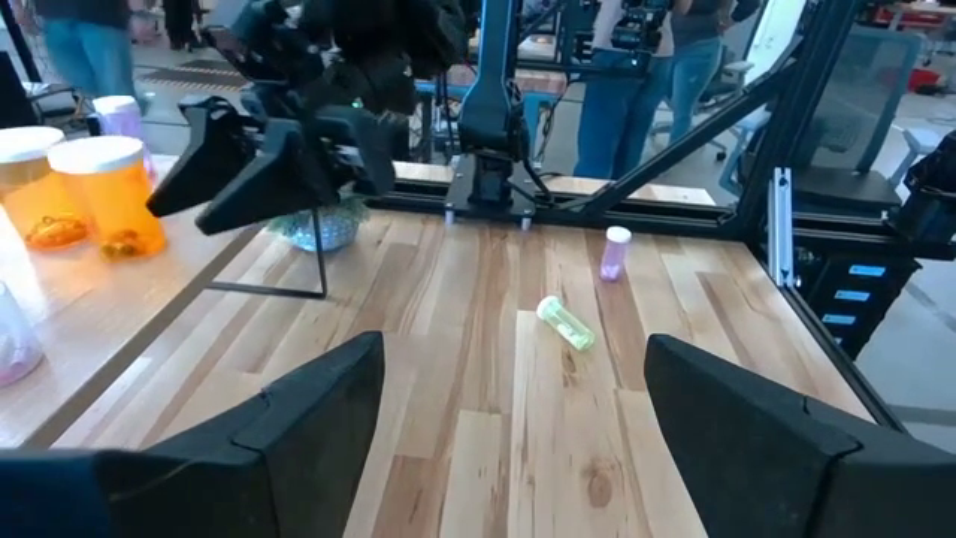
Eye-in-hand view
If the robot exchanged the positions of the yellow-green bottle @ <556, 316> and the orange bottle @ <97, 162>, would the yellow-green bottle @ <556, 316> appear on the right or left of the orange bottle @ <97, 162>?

left

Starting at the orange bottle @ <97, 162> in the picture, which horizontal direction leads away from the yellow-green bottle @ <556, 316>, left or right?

left

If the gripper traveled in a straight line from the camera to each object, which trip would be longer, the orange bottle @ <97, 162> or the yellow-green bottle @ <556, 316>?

the yellow-green bottle

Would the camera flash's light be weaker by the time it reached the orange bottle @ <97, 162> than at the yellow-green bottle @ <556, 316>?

no

